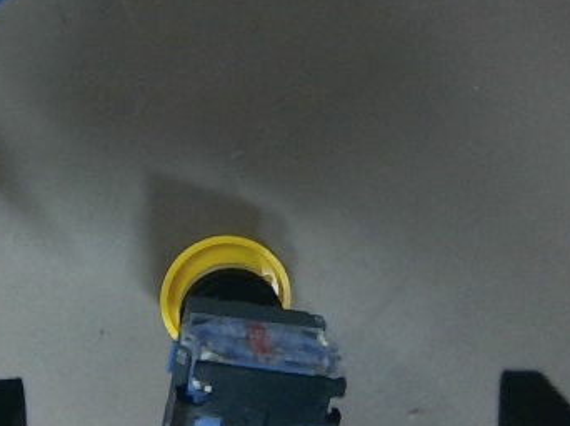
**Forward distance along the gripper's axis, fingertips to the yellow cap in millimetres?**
62 millimetres

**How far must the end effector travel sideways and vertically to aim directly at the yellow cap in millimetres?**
7 millimetres to the left, 11 millimetres up

